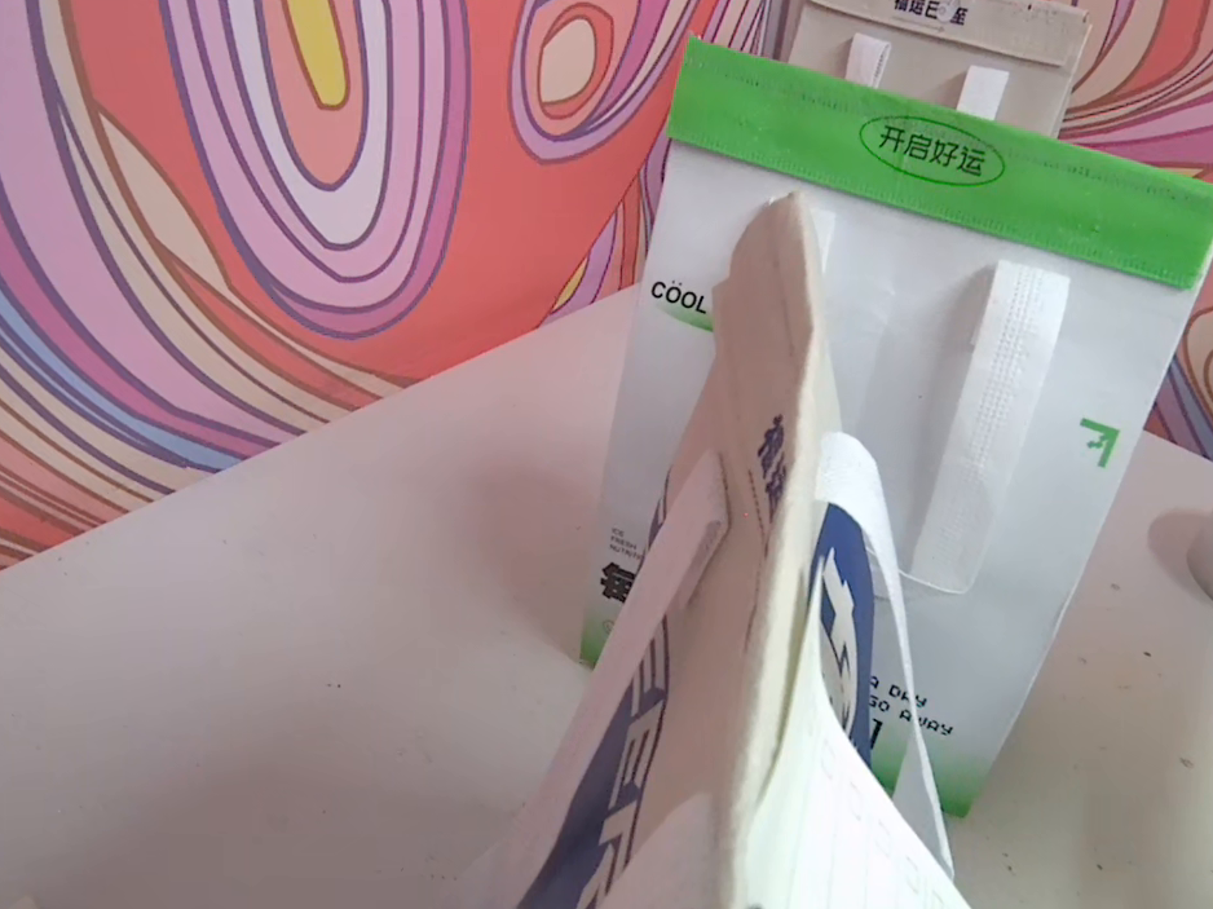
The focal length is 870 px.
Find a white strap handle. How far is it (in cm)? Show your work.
Location: (1031, 295)
Edges: (943, 590), (1036, 267)
Apparent size = √((1036 − 943)² + (590 − 267)²) = 336 px
True size ≈ 11.6 cm
Distance = focal length × true size ÷ apparent size = 870 × 11.6 ÷ 336 = 30.0 cm
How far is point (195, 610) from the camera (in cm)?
43.3
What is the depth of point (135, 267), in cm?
45.0
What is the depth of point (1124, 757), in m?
0.45
